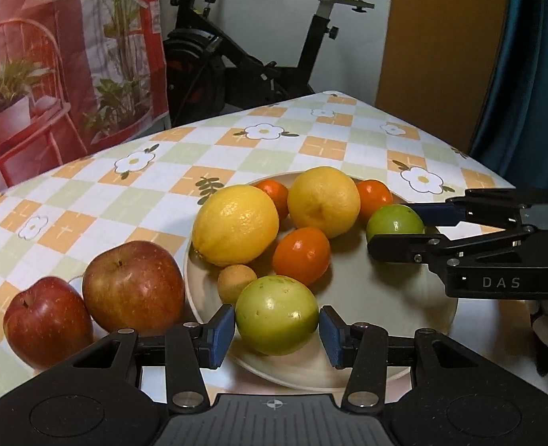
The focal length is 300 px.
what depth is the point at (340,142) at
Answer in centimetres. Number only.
38.6
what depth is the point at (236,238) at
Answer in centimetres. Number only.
18.9
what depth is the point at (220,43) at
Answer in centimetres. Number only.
107.8
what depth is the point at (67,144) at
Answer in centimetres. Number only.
76.6
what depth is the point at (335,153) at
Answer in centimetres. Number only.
36.2
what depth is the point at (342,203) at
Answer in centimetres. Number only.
20.6
